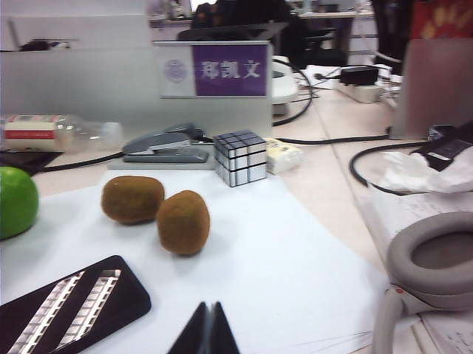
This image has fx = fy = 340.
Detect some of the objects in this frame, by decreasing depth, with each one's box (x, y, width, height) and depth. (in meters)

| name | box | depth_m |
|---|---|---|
| black power adapter | [339, 66, 39, 20] | 0.785 |
| clear plastic bottle | [1, 115, 122, 37] | 0.555 |
| gray stapler | [123, 123, 85, 41] | 0.522 |
| white crumpled tissue | [378, 147, 95, 46] | 0.439 |
| brown kiwi fruit | [101, 176, 64, 48] | 0.370 |
| green apple | [0, 167, 38, 73] | 0.365 |
| brown kiwi fruit | [156, 190, 54, 64] | 0.317 |
| gray headphones | [372, 212, 101, 142] | 0.270 |

